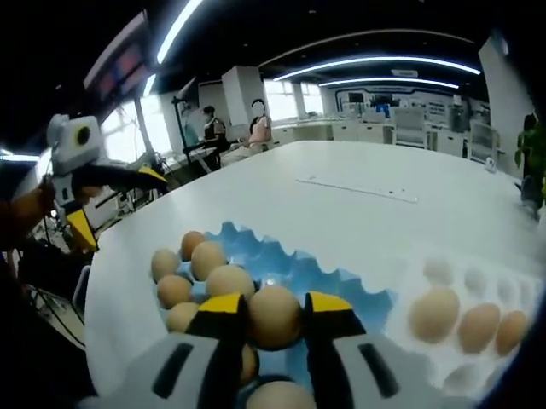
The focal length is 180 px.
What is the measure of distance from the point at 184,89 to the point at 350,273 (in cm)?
208.8

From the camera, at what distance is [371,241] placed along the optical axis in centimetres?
20.9

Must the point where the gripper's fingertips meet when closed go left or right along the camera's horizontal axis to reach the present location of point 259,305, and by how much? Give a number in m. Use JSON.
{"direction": "left", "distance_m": 0.021}

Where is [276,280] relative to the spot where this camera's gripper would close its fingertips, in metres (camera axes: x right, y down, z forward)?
(-0.010, 0.004, 0.016)

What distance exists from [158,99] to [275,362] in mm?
5030

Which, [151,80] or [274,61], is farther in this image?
[274,61]

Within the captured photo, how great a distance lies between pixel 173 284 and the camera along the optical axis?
0.138 meters

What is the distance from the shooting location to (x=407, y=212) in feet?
0.790

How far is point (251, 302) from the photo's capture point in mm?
102

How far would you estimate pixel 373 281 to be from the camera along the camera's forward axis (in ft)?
0.510

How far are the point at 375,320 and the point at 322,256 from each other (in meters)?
0.113

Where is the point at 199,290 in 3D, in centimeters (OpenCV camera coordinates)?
(-7.0, 7.3, 14.2)

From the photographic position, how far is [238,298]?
0.094m

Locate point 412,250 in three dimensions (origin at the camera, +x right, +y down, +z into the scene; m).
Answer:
(0.173, 0.050, 0.173)

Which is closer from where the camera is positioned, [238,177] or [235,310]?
[235,310]

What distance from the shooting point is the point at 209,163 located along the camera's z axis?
219.0cm

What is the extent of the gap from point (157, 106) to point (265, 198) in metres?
4.680

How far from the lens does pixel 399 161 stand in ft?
1.535

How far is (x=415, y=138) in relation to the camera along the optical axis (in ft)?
5.113

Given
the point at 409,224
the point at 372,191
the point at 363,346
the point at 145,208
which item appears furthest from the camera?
the point at 145,208

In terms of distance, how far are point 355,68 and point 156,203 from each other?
648.2 cm

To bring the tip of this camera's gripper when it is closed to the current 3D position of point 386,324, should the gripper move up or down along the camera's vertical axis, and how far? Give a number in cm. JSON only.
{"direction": "down", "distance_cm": 2.5}

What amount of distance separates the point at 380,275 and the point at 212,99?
17.146ft

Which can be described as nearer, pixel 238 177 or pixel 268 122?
pixel 238 177

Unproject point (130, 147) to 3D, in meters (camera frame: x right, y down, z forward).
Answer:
(-3.228, -1.411, 2.855)

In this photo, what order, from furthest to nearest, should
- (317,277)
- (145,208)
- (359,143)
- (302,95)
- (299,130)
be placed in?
1. (302,95)
2. (299,130)
3. (359,143)
4. (145,208)
5. (317,277)

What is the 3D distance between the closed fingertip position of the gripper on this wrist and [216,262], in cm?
8.0
